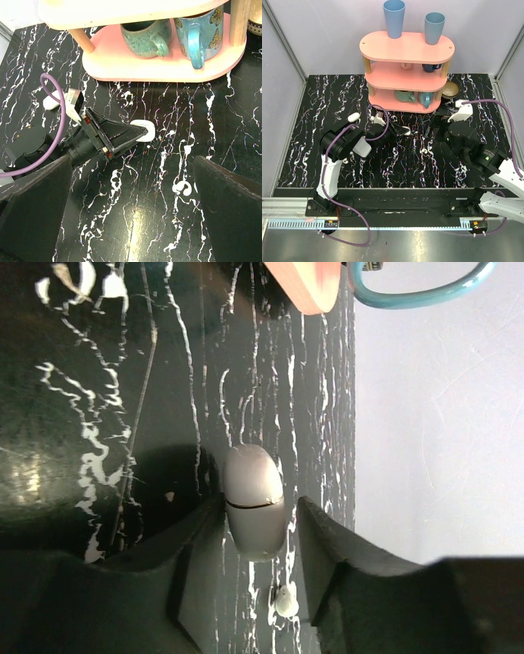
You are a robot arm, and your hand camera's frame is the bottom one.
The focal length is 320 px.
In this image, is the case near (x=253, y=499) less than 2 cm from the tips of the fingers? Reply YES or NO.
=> NO
